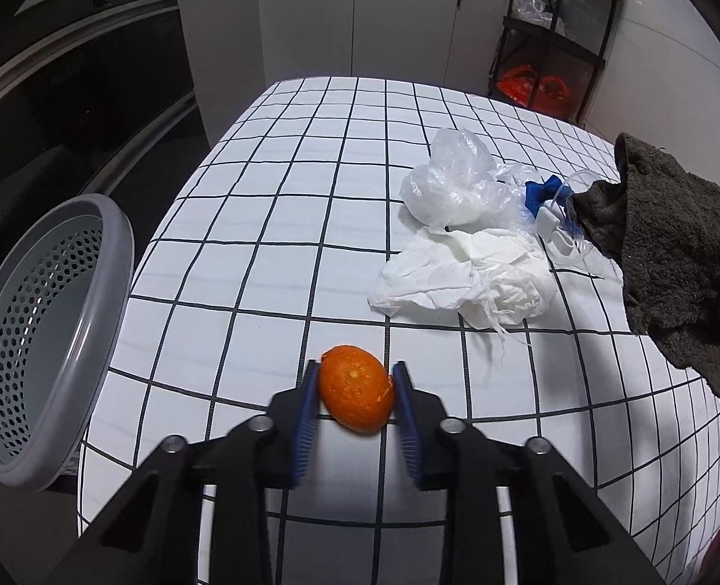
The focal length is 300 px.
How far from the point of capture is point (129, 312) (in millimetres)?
135

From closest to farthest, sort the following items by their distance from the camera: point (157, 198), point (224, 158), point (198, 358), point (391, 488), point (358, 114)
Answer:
point (391, 488), point (198, 358), point (224, 158), point (358, 114), point (157, 198)

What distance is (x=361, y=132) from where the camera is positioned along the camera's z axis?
0.253 m

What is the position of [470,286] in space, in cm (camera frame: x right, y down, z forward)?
(5.1, -0.3, 13.1)

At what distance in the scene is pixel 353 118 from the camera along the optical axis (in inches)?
10.68

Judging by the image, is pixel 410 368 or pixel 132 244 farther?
pixel 132 244

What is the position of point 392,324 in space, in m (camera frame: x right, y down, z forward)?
(0.016, 0.016, 0.143)

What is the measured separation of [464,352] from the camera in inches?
5.33

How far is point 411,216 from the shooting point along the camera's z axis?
0.612ft

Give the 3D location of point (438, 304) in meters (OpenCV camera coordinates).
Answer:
(0.036, 0.005, 0.131)

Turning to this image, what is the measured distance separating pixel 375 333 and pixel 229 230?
0.114 meters

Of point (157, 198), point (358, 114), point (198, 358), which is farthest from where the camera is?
point (157, 198)

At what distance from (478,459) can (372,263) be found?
0.119 meters

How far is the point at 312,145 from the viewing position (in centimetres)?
23.5

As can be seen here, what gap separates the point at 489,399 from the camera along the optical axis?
0.401 feet

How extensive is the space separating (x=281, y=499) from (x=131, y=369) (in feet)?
0.334

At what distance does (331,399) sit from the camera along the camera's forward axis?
0.351 ft

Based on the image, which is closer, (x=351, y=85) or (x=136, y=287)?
(x=136, y=287)

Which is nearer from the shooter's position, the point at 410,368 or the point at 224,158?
the point at 410,368

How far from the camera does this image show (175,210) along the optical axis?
185 millimetres

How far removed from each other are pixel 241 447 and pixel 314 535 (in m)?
0.062

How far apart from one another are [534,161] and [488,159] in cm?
13.9

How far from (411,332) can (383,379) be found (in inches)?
1.47
